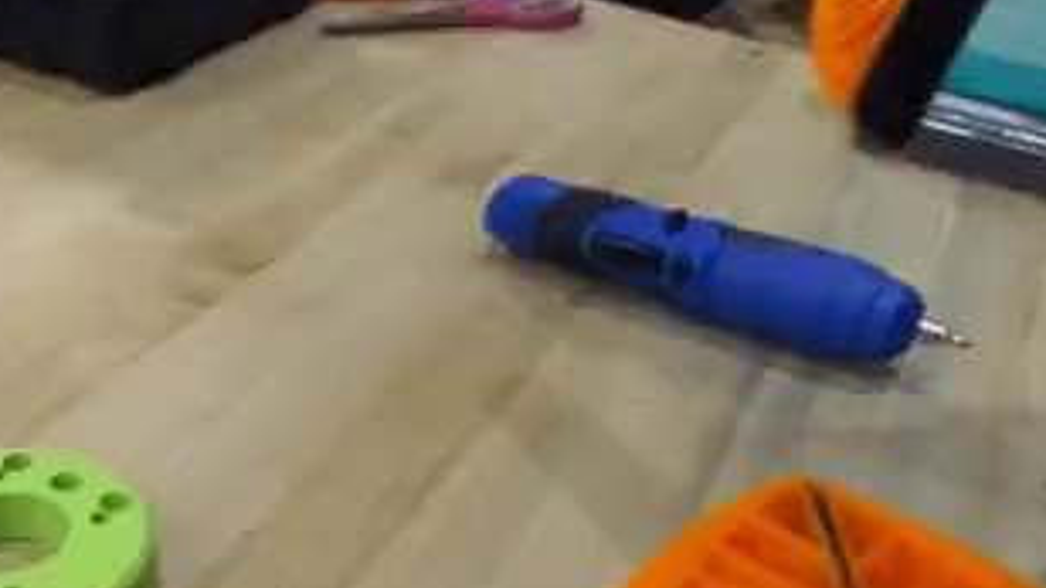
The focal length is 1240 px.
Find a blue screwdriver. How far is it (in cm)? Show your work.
Position in the image: (697, 266)
Opposite edges: (484, 216), (964, 342)
Span in the image = sqrt((964 - 484)^2 + (342 - 216)^2) = 496 px
True span ≈ 23.4 cm
Distance = focal length * true span / span in the image = 1240 * 23.4 / 496 = 58.5 cm
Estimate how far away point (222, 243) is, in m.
0.579
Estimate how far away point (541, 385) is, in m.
0.518
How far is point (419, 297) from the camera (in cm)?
56.3
